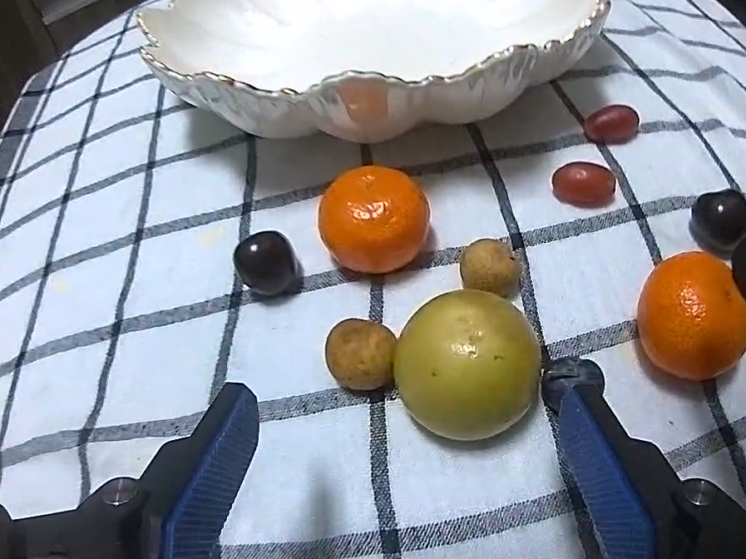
Operator: With a barrier placed midway between the yellow-green round fruit @ (466, 353) and the orange @ (693, 316), which side of it in the image, left or right, would the arm reach to grab the yellow-green round fruit @ (466, 353)?
Robot: Left
Operator: If the image is rotated 180 degrees, which side of the orange @ (693, 316) does the yellow-green round fruit @ (466, 353) end up on: left or right?
Robot: Right
